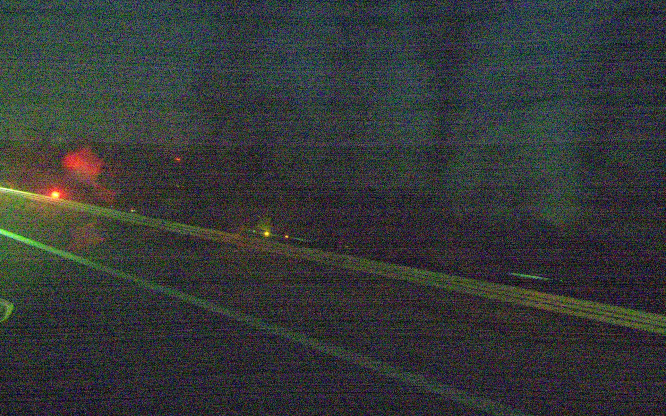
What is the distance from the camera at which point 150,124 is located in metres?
41.5

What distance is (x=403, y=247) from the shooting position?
13.8 m

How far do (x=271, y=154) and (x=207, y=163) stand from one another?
415cm

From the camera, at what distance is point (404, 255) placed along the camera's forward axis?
13735 mm

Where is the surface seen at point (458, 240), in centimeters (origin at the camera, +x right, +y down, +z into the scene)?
(443, 80, 1227)

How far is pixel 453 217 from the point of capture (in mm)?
12187

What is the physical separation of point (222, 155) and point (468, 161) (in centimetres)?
1640

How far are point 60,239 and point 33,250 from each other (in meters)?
1.58

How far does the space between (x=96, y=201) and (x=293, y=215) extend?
20.7 meters

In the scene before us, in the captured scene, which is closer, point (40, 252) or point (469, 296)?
point (469, 296)

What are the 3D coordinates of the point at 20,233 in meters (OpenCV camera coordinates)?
(-7.75, 0.38, 8.47)

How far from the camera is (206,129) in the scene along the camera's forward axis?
17970 millimetres

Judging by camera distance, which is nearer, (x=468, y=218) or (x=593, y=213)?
(x=593, y=213)

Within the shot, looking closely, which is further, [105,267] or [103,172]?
[103,172]

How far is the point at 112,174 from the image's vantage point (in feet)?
102

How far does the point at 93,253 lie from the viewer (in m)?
7.60

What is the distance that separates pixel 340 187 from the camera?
929 inches

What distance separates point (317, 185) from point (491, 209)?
13331mm

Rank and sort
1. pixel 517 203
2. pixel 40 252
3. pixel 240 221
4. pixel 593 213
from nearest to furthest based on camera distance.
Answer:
pixel 40 252 → pixel 593 213 → pixel 240 221 → pixel 517 203

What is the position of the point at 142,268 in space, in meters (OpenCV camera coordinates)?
(-3.87, 0.99, 6.92)

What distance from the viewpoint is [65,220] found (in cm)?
1338

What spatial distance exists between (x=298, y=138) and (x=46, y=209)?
43.8 feet

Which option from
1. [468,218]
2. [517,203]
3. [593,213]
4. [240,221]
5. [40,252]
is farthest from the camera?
[517,203]
